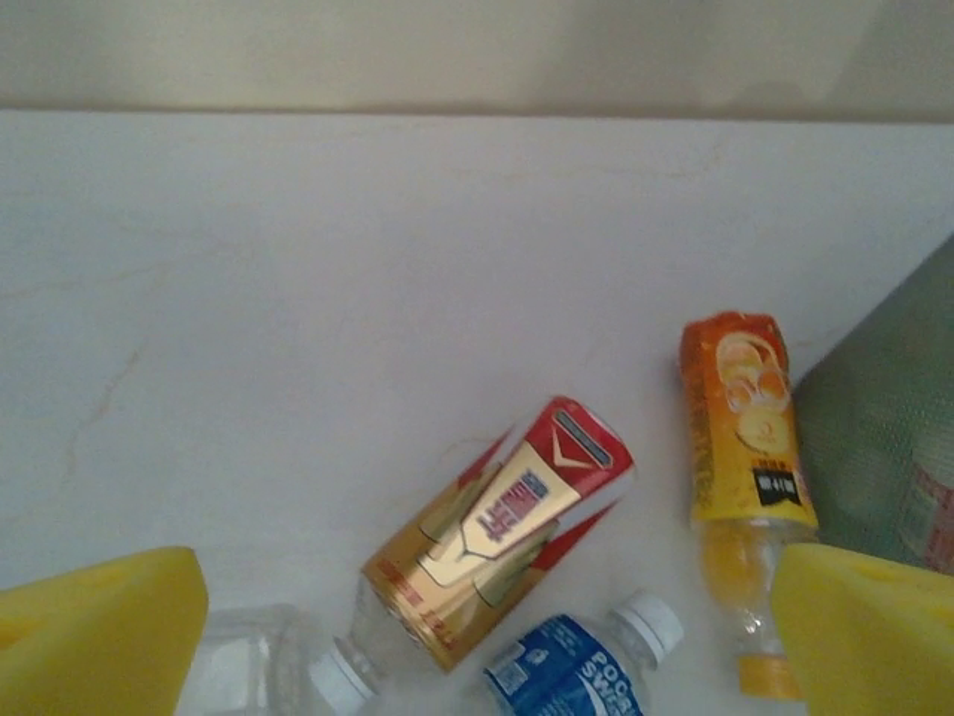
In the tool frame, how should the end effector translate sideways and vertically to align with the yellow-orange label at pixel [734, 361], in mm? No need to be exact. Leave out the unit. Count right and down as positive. [+142, +74]
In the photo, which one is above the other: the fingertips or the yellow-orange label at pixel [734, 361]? the yellow-orange label at pixel [734, 361]
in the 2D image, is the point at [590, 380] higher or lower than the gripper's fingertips higher
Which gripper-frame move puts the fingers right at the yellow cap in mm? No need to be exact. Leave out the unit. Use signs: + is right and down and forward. [+134, +183, +113]
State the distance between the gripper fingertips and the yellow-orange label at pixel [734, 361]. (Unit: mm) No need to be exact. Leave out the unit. 281
